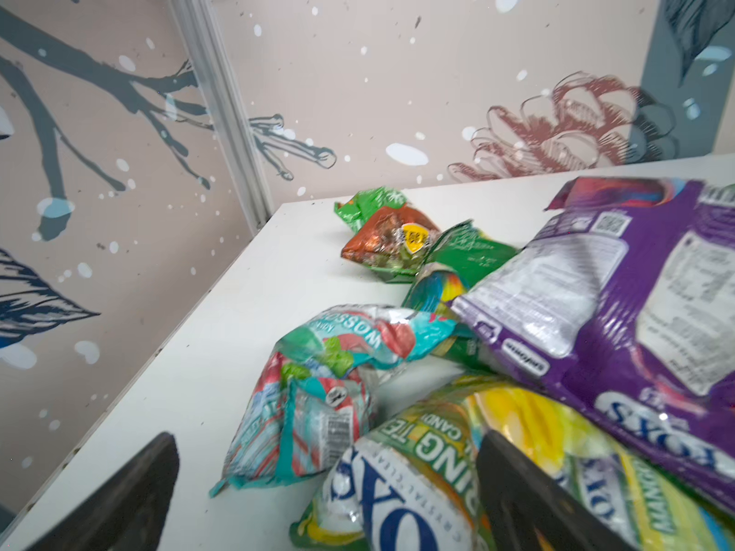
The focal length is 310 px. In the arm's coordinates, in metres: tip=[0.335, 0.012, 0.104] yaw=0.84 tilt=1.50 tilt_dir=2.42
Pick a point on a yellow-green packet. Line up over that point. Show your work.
Yellow-green packet: at (410, 458)
Spot straight below the gripper: (346, 511)
Offset right in the image: about 0.026 m
Offset up in the image: about 0.008 m
Image right, in the arm's axes = (cos(yaw), sin(yaw)) = (cos(0.84), sin(0.84)) = (0.667, 0.745)
Image up, in the arm's axes = (-sin(yaw), cos(yaw)) = (-0.745, 0.667)
Move = offset right * image right + offset up * image up = 0.026 * (0.667, 0.745) + 0.008 * (-0.745, 0.667) = (0.011, 0.025) m
Goal = tip + move = (0.335, 0.012) + (0.011, 0.025) = (0.346, 0.037) m
Length of the move = sqrt(0.011^2 + 0.025^2) = 0.027 m
Lined up before moving (within 0.02 m)? 0.027 >= 0.02, so no
